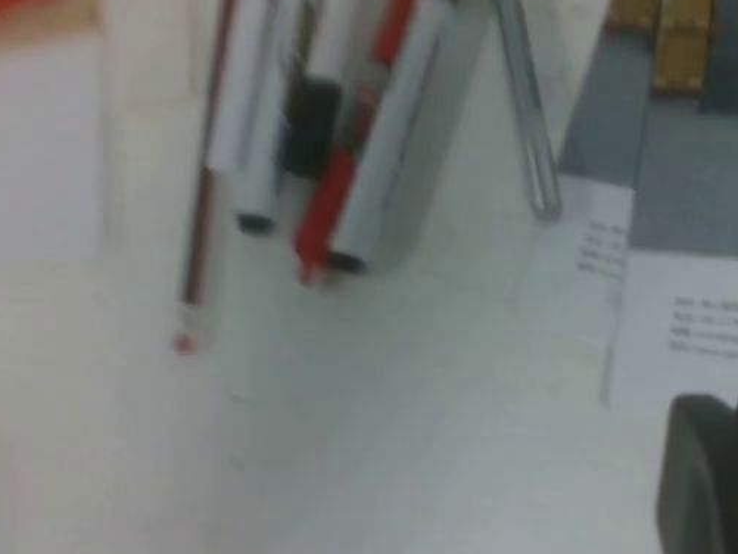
Question: The pen at pixel (519, 92) — depth?
Answer: 347 mm

Question: I need the actual distance from the pen at pixel (519, 92) to the spot at pixel (323, 304), not the on-screen one.
Answer: 113 mm

Question: By how much does the camera's distance to the spot at pixel (314, 8) exceed its distance to the spot at pixel (466, 547)?
Answer: 53 mm

Question: What's the range from the camera to the spot at pixel (670, 13)?
Answer: 340 mm

Question: 200 mm: is the spot at pixel (323, 304) farther than that from the camera?
Answer: yes

Question: Distance of the spot at pixel (301, 181) from the lens?
Answer: 362 mm

Question: Estimate depth: the spot at pixel (338, 265).
Answer: 338 mm

